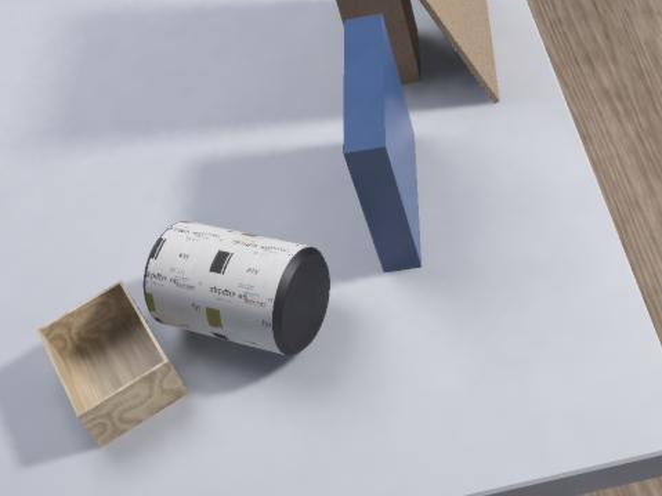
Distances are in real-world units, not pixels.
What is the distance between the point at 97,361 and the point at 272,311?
0.16 m
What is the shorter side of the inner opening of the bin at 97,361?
0.06 m
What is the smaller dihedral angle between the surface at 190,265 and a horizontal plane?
21 degrees
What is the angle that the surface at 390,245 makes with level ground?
90 degrees
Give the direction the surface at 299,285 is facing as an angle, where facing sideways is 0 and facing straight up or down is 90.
0 degrees
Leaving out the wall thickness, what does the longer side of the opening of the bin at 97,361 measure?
0.08 m
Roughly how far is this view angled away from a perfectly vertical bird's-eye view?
42 degrees
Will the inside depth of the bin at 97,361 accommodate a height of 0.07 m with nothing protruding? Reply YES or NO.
NO
